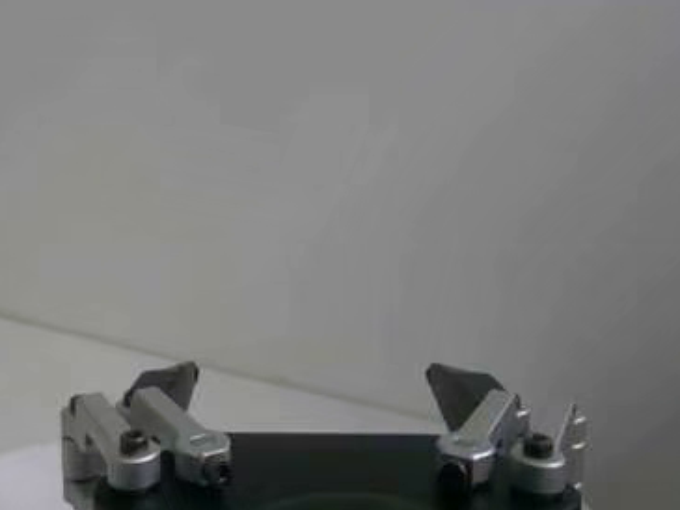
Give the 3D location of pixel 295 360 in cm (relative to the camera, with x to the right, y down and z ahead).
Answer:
(-4.3, 9.7, 56.5)

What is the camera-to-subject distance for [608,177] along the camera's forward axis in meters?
0.535

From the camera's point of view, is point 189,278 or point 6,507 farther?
point 189,278

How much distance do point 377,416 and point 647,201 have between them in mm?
297

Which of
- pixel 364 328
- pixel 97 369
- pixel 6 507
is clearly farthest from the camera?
pixel 364 328

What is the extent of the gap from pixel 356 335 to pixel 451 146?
0.616 ft

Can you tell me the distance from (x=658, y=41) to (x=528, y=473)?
476 millimetres

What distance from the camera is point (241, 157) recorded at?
529 millimetres

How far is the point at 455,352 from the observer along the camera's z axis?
22.22 inches

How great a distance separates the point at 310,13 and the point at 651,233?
34.6 centimetres

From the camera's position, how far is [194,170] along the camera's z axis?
531mm

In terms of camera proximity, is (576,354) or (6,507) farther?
(576,354)

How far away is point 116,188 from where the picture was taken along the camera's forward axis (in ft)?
1.748

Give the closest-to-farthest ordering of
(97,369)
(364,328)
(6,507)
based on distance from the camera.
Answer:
(6,507)
(97,369)
(364,328)

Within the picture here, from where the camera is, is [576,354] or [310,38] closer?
[310,38]

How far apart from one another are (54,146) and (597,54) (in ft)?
1.553

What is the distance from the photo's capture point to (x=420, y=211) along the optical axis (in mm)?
539

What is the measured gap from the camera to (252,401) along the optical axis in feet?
1.728

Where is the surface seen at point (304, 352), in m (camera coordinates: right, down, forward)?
(-0.034, 0.089, 0.563)

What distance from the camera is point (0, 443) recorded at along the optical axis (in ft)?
1.222

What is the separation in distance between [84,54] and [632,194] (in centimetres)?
49.0

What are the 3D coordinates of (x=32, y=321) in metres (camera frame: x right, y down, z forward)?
(-0.290, 0.063, 0.553)

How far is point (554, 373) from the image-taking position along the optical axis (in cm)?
56.9
